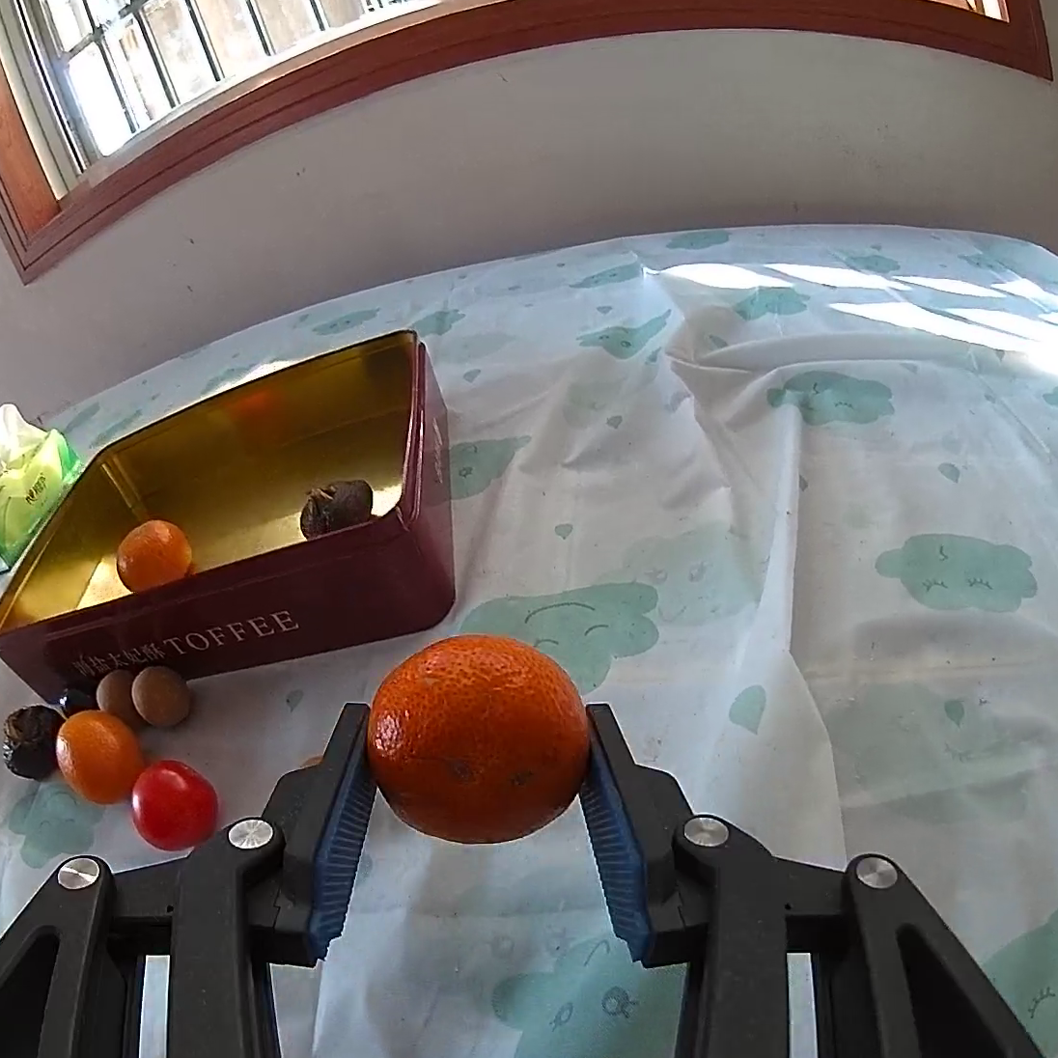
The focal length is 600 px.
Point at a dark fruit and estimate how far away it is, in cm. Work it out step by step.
Location: (335, 507)
Edge pixels: (301, 516), (373, 495)
Apparent size = √((373 - 301)² + (516 - 495)²) = 75 px
Actual size ≈ 3.4 cm
Depth = focal length × actual size / apparent size = 600 × 3.4 / 75 = 27.2 cm
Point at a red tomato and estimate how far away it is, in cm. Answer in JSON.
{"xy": [175, 803], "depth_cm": 16.3}
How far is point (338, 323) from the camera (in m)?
0.524
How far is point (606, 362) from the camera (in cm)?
31.9
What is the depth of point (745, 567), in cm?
18.8
